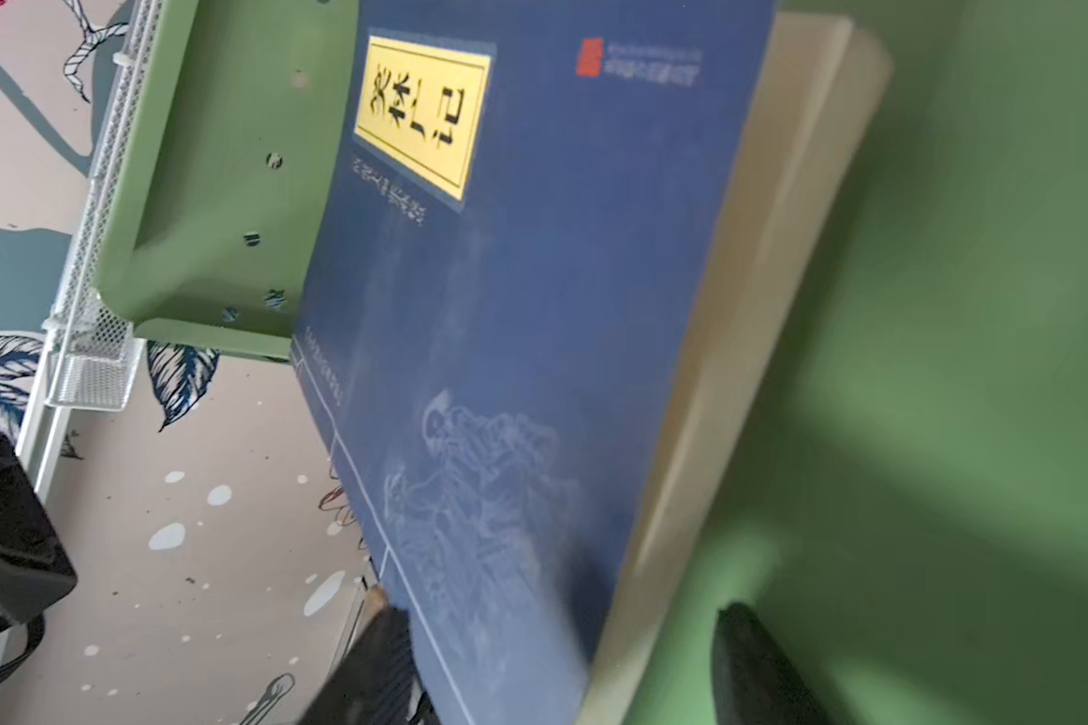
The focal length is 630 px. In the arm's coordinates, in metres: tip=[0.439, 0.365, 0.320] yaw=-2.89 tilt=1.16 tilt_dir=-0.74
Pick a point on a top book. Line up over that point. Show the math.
Top book: at (544, 258)
Going straight down, the gripper lands at: (570, 636)
Gap right in the picture ≈ 0.004 m
Gap up in the picture ≈ 0.055 m
Picture right, in the arm's axes = (cos(yaw), sin(yaw)) = (cos(-2.89), sin(-2.89)) = (-0.969, -0.249)
Picture up, in the arm's axes = (-sin(yaw), cos(yaw)) = (0.249, -0.969)
Move = gap right · picture right + gap up · picture up = 0.004 · (-0.969, -0.249) + 0.055 · (0.249, -0.969) = (0.010, -0.054) m
Target = tip + move = (0.439, 0.365) + (0.010, -0.054) = (0.449, 0.311) m
Distance to move = √(0.010² + (-0.054)²) = 0.055 m
Lined up before moving (within 0.02 m)? 0.055 ≥ 0.02, so no
